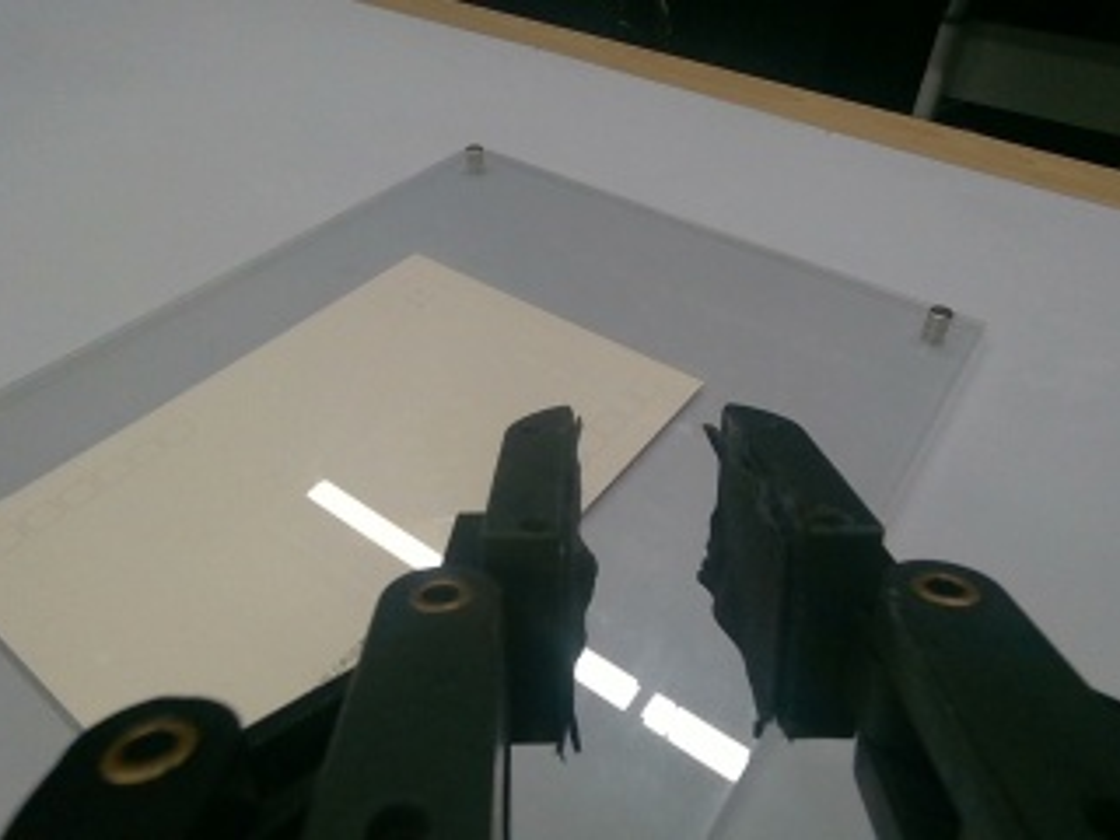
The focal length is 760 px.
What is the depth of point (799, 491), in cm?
7.9
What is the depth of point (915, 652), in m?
0.06
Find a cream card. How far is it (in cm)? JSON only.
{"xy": [159, 572], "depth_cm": 20.1}
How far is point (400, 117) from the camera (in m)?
0.41
